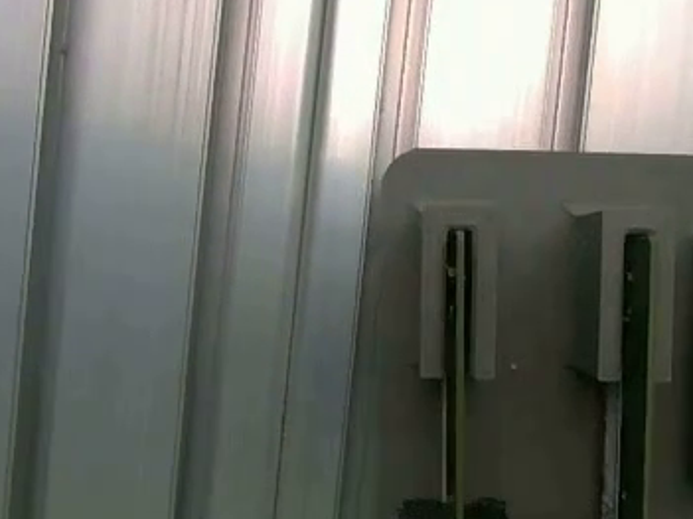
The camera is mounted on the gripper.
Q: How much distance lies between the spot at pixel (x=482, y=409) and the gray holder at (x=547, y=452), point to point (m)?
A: Close to 0.018m.
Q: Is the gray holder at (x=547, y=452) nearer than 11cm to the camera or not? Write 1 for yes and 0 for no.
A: 0
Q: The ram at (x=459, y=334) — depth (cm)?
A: Estimated at 15.0cm.
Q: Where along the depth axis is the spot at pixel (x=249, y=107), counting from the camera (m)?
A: I'd estimate 0.189m.
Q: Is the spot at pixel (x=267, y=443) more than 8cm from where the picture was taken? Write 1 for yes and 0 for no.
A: 1
